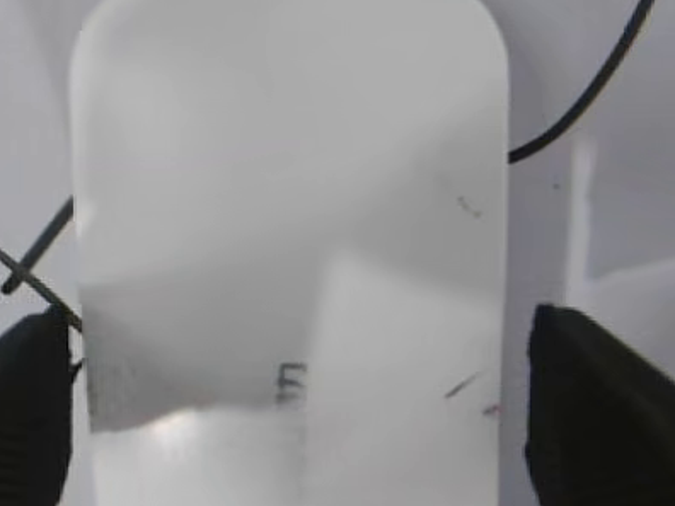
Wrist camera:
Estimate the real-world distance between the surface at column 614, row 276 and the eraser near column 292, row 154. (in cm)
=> 7.1 centimeters
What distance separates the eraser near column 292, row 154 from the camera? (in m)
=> 0.112 meters
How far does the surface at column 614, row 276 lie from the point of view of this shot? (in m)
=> 0.153 meters
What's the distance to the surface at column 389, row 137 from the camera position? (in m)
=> 0.112 meters
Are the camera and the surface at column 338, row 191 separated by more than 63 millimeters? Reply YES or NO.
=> YES
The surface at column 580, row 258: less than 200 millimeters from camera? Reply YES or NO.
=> YES
